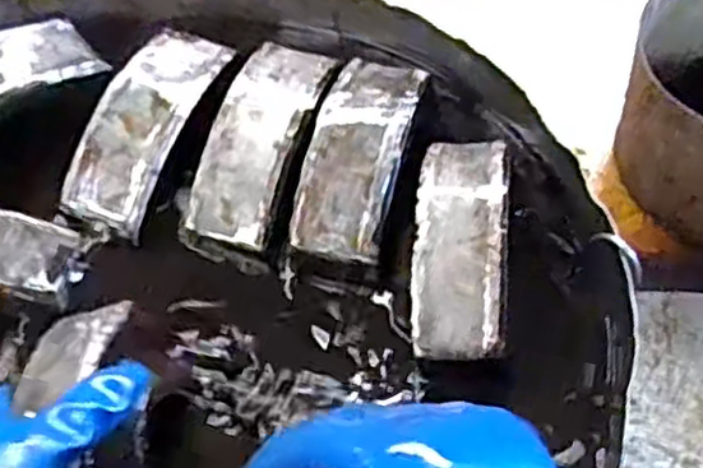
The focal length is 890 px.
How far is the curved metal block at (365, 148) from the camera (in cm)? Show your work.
Edges: (380, 63), (326, 259)
True span ~ 13.8 cm
Span in the image = sqrt((380 - 326)**2 + (259 - 63)**2) = 203 px
Distance = focal length * true span / span in the image = 890 * 13.8 / 203 = 60.5 cm
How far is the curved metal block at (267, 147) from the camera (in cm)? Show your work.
Edges: (293, 49), (216, 241)
True span ~ 14.4 cm
Span in the image = sqrt((293 - 216)**2 + (241 - 49)**2) = 207 px
Distance = focal length * true span / span in the image = 890 * 14.4 / 207 = 61.9 cm
